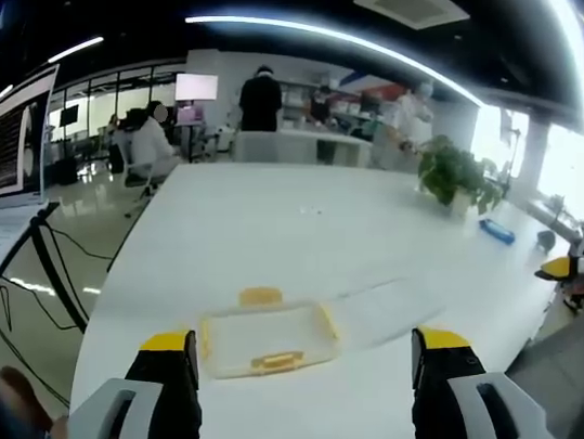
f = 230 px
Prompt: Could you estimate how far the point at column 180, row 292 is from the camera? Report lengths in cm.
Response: ~34 cm

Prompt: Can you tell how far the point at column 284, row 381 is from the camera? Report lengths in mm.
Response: ~225 mm

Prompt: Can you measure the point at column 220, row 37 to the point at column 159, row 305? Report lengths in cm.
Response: ~466 cm

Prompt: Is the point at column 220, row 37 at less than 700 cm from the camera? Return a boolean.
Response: true

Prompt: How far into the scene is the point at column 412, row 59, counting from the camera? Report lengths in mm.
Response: ~2966 mm

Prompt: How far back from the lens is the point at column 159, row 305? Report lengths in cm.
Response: ~31 cm

